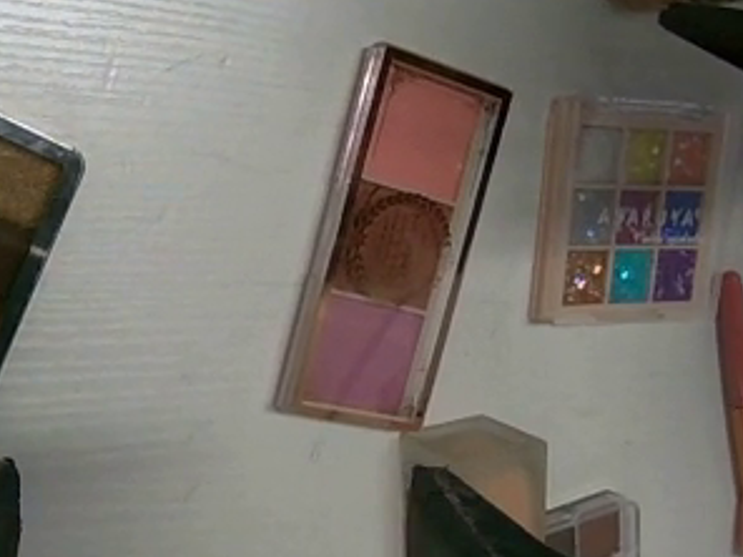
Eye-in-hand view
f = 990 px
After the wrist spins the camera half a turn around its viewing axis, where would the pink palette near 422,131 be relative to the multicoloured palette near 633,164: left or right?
right
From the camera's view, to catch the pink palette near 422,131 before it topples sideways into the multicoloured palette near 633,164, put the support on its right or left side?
right
